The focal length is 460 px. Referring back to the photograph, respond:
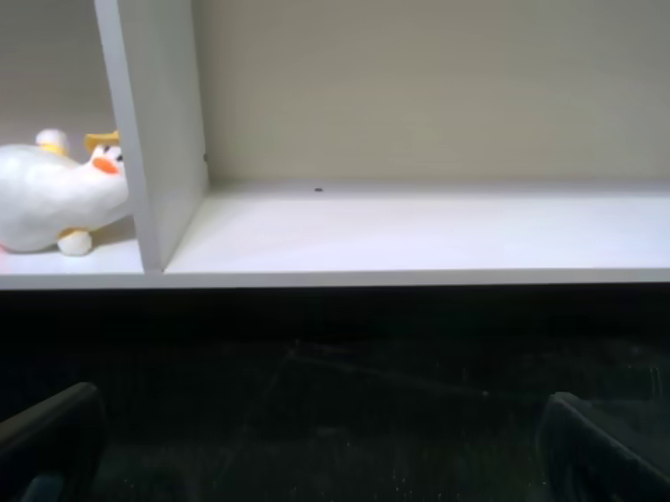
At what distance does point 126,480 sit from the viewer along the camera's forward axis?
0.271 metres

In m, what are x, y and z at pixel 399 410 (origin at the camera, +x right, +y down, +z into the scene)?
(0.046, 0.113, 0.322)

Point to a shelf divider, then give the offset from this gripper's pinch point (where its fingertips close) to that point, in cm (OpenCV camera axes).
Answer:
(151, 126), offset (-12.0, -11.5, 20.4)

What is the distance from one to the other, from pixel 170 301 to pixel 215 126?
17.9 centimetres

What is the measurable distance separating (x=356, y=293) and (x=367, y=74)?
21.1 centimetres

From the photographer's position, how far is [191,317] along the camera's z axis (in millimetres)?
419

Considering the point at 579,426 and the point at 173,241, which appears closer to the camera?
the point at 579,426

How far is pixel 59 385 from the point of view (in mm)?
341

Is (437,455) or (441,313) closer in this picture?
(437,455)

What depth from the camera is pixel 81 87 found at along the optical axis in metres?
0.409

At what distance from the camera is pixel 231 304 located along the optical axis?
1.437ft

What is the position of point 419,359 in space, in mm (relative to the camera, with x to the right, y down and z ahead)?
(68, 87, 370)

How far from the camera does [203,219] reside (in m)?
0.398

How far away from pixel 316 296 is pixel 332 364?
0.099 meters

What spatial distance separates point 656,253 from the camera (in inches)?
13.60

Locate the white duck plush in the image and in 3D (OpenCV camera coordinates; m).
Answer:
[55, 195], at (-0.191, -0.038, 0.305)

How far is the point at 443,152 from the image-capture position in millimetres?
473

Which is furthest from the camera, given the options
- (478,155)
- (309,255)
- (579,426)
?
(478,155)

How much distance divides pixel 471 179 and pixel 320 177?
15.9cm
